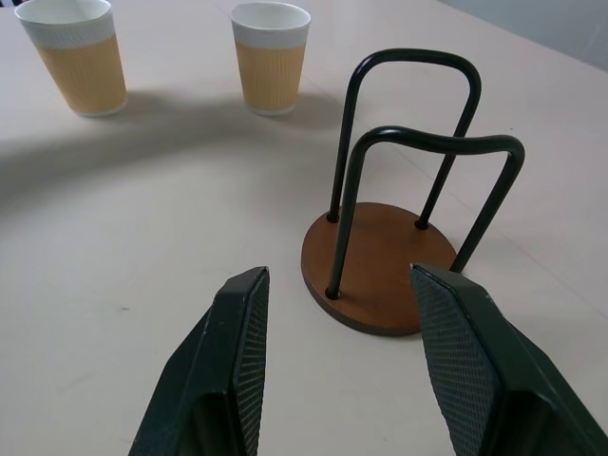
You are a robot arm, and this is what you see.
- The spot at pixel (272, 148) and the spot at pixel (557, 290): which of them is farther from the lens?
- the spot at pixel (272, 148)
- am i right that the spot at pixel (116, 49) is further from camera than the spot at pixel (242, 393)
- yes
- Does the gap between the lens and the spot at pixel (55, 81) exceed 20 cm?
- yes
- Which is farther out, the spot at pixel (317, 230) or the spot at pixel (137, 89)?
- the spot at pixel (137, 89)
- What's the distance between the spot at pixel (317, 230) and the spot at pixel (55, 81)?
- 26.5 cm
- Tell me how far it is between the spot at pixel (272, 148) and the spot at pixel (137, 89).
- 17.1 cm
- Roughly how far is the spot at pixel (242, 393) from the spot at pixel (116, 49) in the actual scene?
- 35.0 cm
